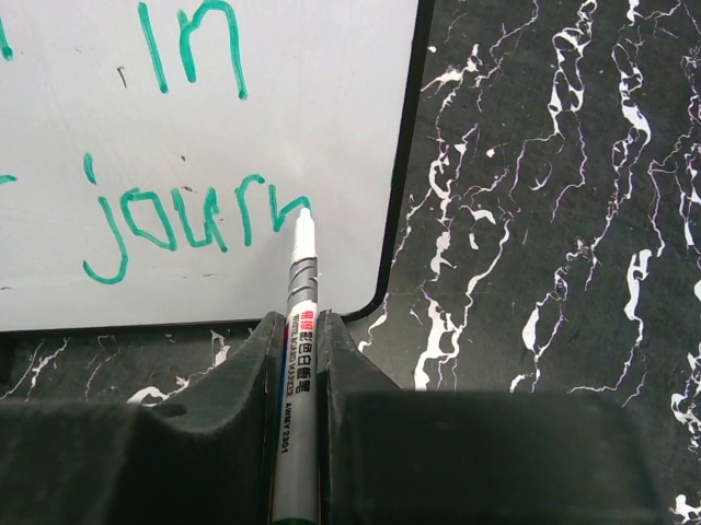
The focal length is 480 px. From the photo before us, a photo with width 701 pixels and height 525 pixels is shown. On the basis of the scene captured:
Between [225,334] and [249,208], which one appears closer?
[249,208]

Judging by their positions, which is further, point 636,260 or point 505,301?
point 636,260

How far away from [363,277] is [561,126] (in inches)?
8.14

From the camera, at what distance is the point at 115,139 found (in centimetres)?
17.5

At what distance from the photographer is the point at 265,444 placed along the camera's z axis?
93 mm

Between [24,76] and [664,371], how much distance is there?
1.183 ft

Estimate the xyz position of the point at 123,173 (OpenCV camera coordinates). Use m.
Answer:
(-0.090, -0.035, 0.184)

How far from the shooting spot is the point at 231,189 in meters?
0.197

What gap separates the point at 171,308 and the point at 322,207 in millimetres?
92

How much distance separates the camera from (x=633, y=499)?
0.029m

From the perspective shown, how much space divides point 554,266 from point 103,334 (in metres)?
0.269

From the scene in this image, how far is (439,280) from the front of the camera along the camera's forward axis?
29.4 cm

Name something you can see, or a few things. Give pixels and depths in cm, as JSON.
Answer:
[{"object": "silver marker", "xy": [301, 268], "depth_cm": 15.9}]

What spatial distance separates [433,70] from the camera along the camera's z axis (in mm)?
343

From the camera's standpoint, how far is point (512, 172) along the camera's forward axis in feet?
1.071

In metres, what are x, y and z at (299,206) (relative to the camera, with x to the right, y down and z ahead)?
(-0.022, -0.025, 0.207)

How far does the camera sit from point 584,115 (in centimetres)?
35.1

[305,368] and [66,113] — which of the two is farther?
[66,113]
